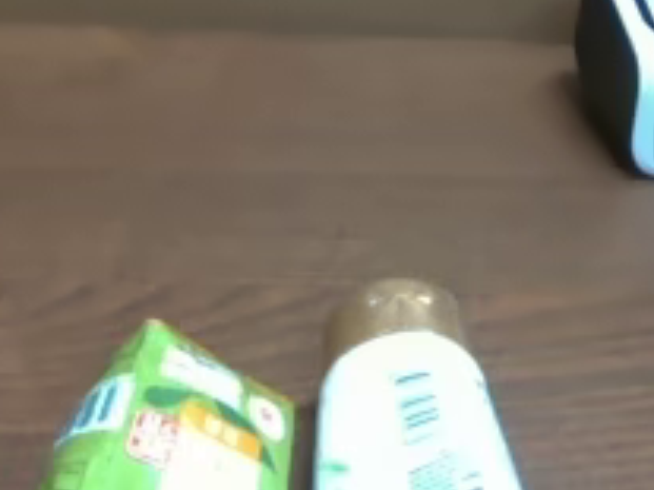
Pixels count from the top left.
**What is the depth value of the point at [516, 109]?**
55.5 cm from the camera.

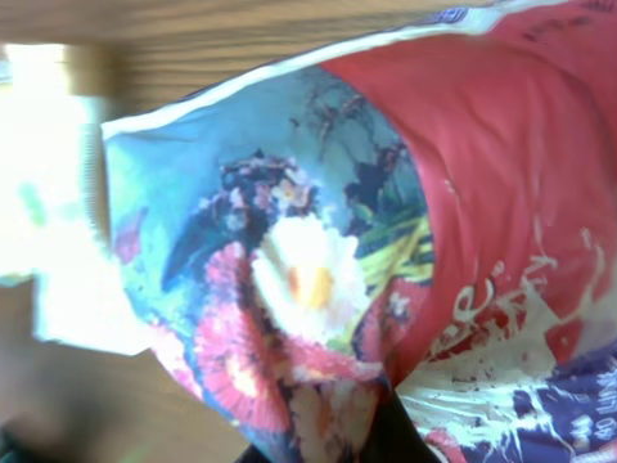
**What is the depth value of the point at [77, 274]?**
27.2 cm from the camera.

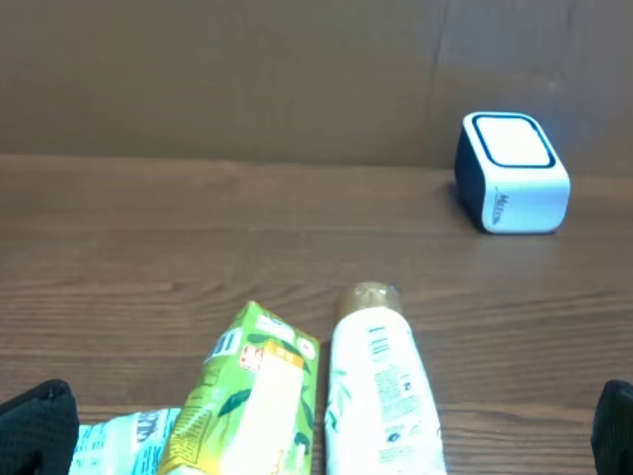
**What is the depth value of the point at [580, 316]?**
38.9 cm from the camera.

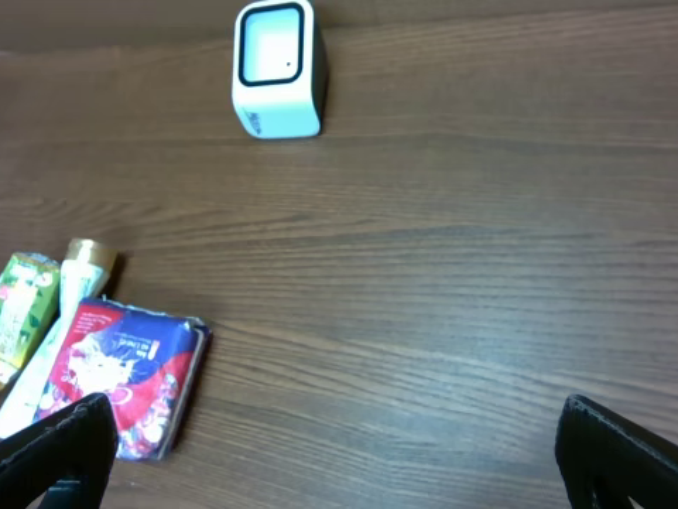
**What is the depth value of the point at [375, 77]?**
51.5 cm from the camera.

